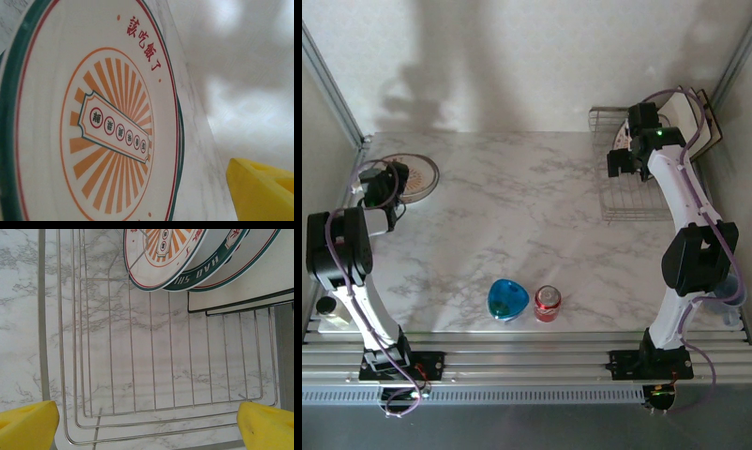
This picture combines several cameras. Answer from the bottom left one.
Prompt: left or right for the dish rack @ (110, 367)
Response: Left.

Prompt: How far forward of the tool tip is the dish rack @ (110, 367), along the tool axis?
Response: 0.167 meters.

